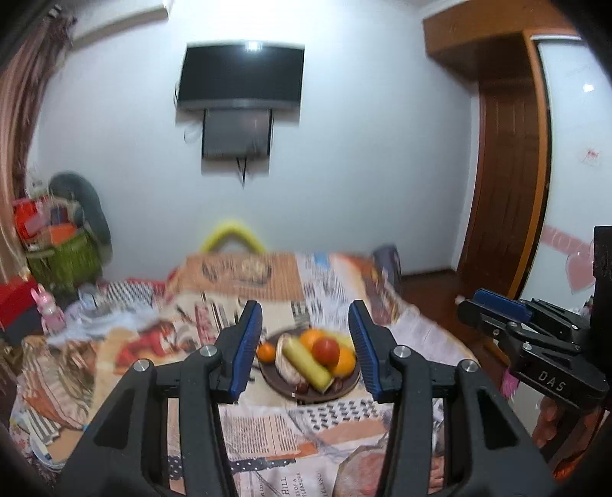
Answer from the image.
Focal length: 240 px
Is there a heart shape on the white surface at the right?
Yes, there is a pink heart on it.
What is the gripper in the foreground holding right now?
Nothing, it's empty.
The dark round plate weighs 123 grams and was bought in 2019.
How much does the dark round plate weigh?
The plate weighs 123 grams.
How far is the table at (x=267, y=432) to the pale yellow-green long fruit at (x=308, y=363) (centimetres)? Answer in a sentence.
Measured point to point, the table at (x=267, y=432) and the pale yellow-green long fruit at (x=308, y=363) are 13.6 cm apart.
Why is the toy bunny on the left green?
It isn't green, it's pink.
